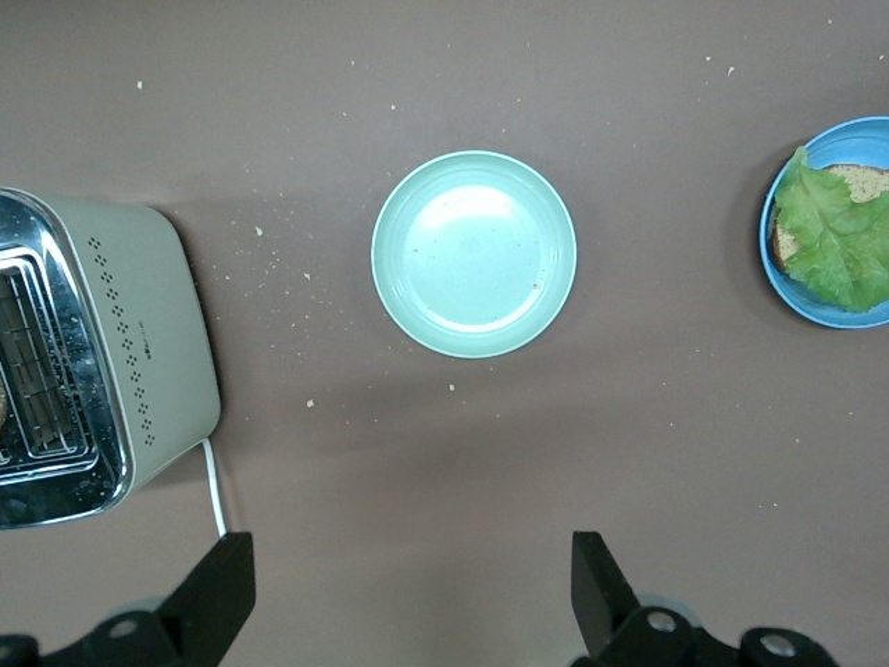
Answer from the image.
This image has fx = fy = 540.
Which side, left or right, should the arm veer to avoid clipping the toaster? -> right
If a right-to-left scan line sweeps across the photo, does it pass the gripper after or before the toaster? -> before
